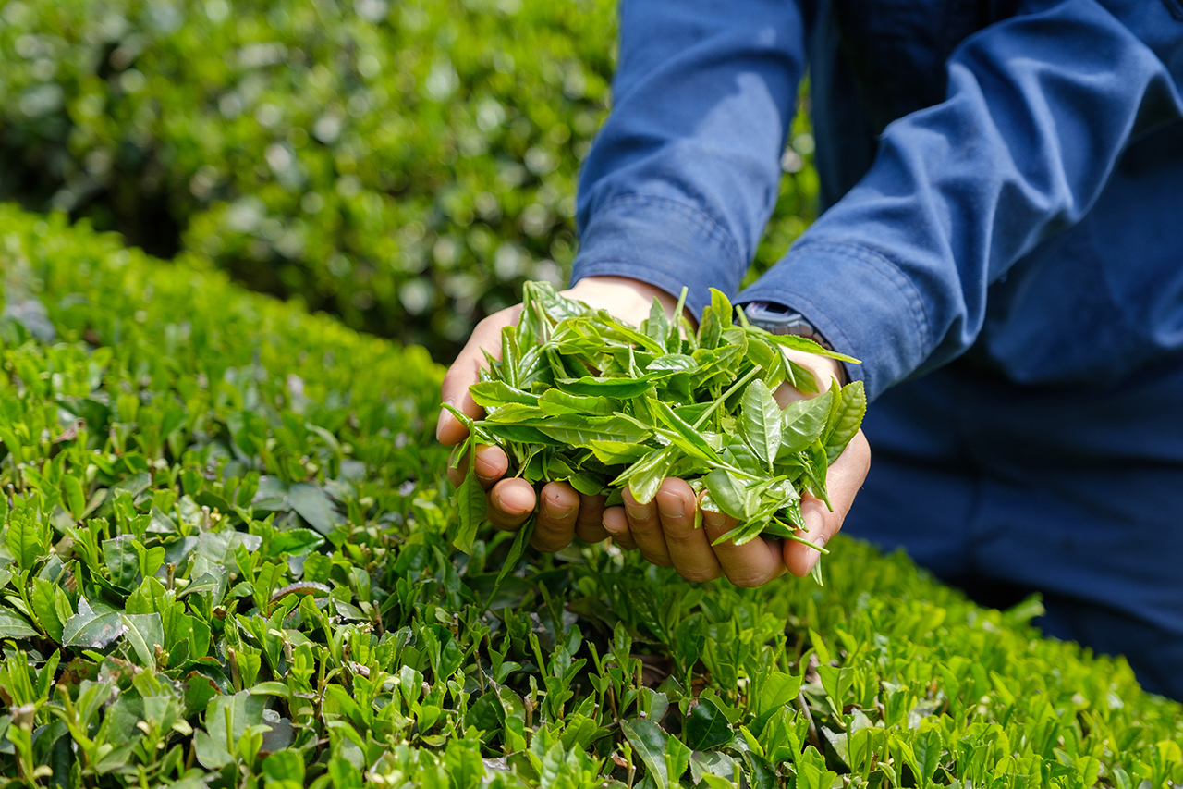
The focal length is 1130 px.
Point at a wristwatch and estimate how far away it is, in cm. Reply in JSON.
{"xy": [784, 321], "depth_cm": 51.6}
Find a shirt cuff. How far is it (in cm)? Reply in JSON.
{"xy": [852, 308], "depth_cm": 51.0}
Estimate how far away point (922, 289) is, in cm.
51.9
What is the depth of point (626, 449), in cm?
44.5
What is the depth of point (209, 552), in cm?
49.5
